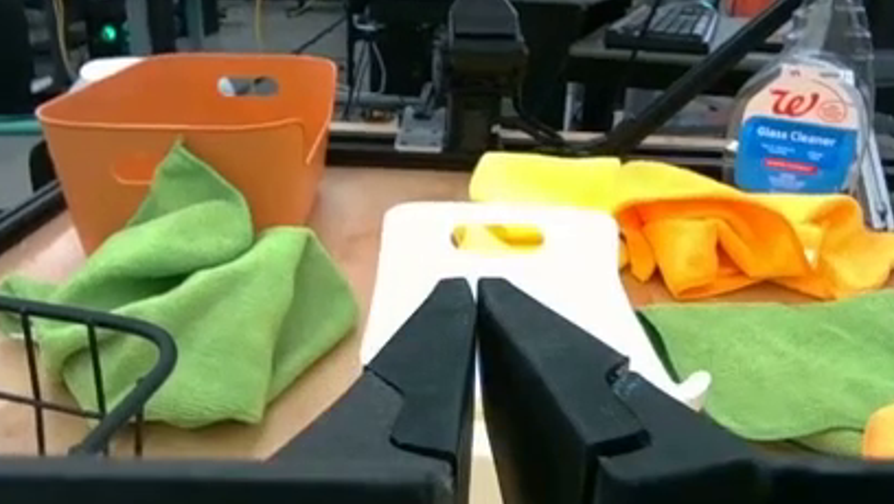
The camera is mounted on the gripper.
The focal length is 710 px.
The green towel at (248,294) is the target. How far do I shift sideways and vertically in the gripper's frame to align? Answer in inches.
3.9 left, 5.1 down

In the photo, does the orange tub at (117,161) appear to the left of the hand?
Yes.

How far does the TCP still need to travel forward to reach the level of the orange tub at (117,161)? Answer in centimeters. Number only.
36.7

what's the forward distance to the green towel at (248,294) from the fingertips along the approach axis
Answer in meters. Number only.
0.257

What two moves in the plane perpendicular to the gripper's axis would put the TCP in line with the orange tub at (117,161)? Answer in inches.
8.2 left, 3.3 down

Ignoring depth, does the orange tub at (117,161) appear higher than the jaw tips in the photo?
Yes.

